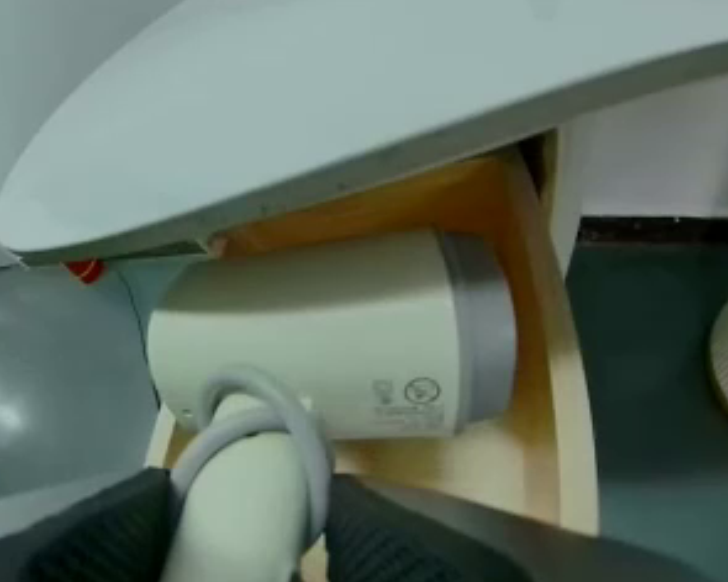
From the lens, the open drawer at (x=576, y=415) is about 15 centimetres away.
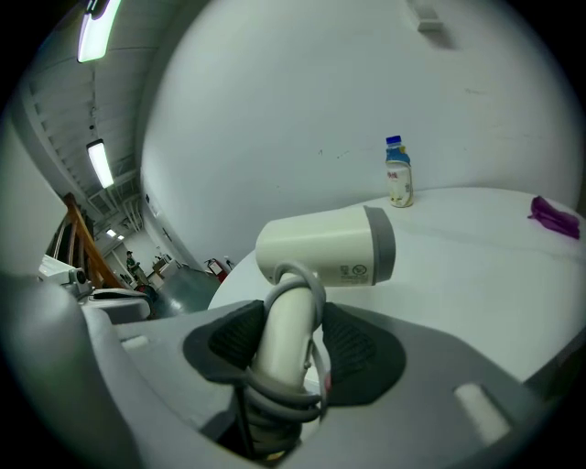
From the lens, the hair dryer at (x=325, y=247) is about 10 centimetres away.
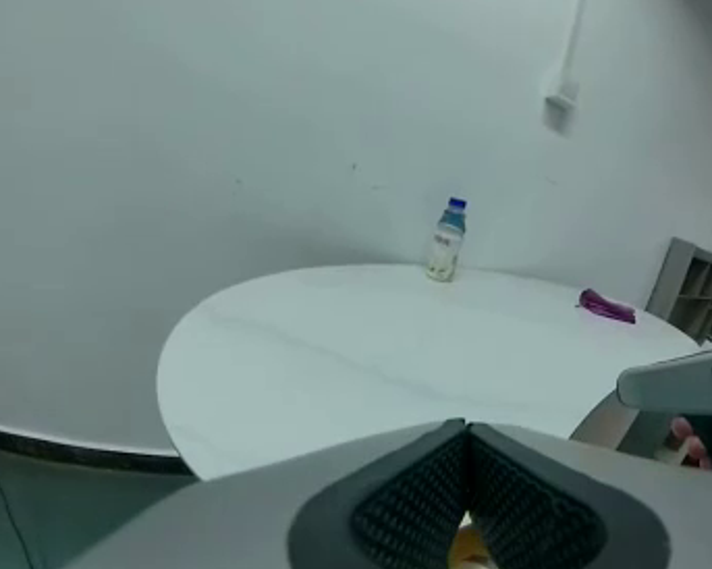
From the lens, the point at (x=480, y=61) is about 66 centimetres away.
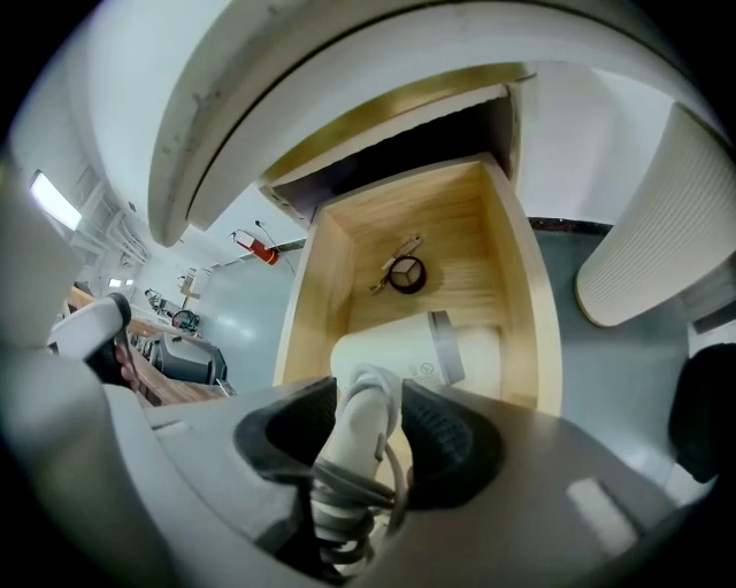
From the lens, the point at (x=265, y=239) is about 139 centimetres away.
